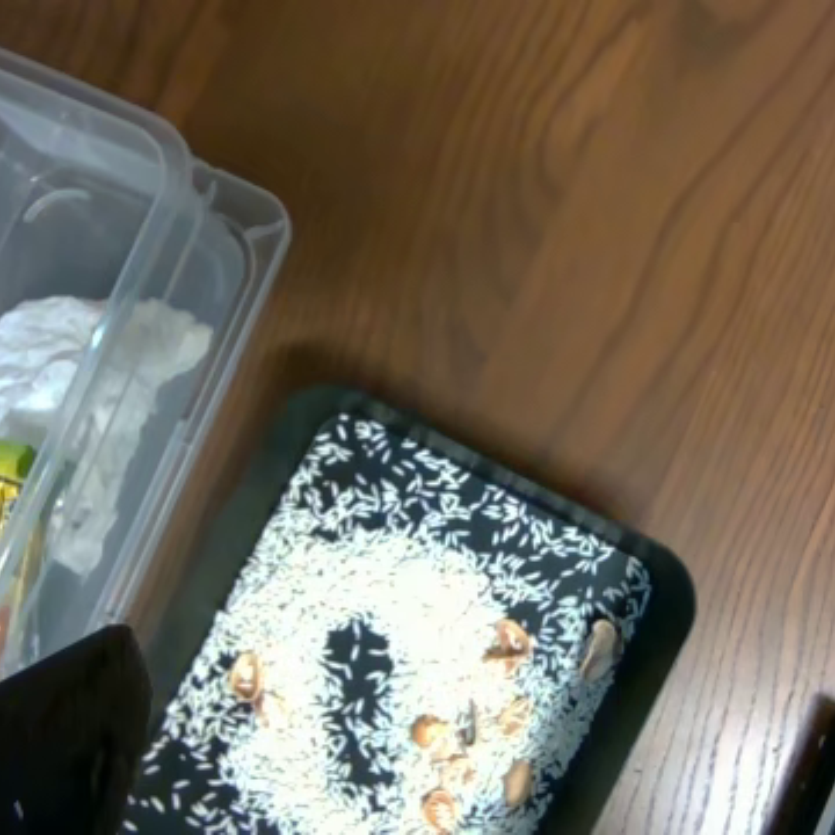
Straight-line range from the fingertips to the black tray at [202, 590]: 27.4 centimeters.
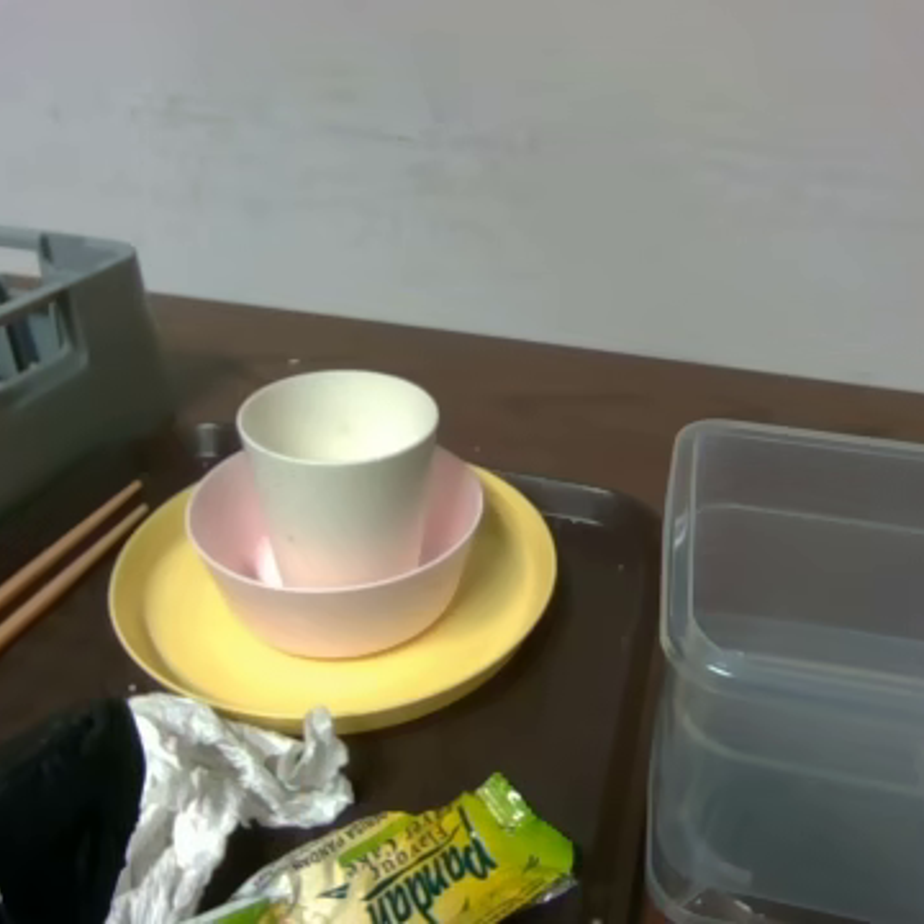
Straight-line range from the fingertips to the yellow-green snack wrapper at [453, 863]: 16.3 centimeters.
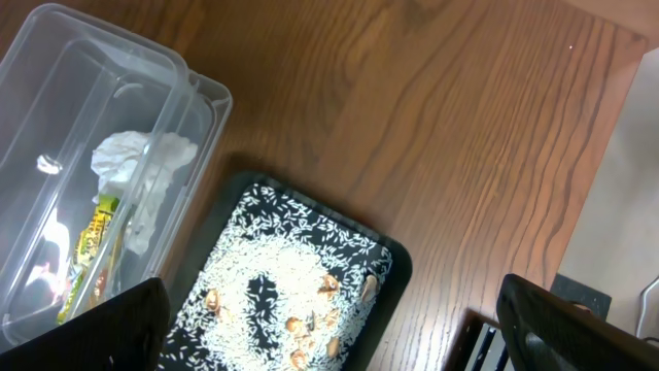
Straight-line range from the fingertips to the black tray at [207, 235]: 26.7 centimeters.
